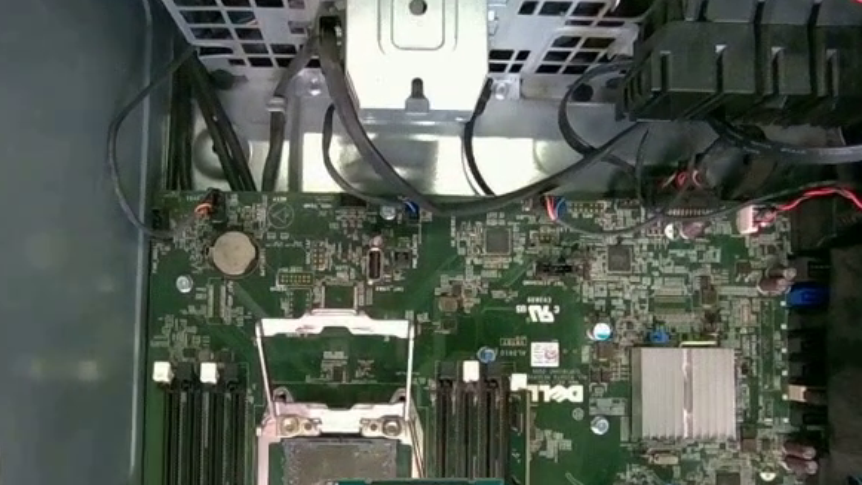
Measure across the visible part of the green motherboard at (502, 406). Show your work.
True size ~ 30.0 cm
Edge pixels: (145, 398), (787, 413)
Size in the image = sqrt((787 - 145)**2 + (413 - 398)**2) = 642 px
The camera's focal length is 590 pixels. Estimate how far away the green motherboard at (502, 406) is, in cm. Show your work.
Distance = focal length * true size / size in the image = 590 * 30.0 / 642 = 27.6 cm
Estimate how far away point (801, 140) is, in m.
0.266
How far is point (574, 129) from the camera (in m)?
0.295
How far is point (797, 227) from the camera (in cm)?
27.6
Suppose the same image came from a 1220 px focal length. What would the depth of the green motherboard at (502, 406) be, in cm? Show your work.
Distance = focal length * true size / size in the image = 1220 * 30.0 / 642 = 57.0 cm
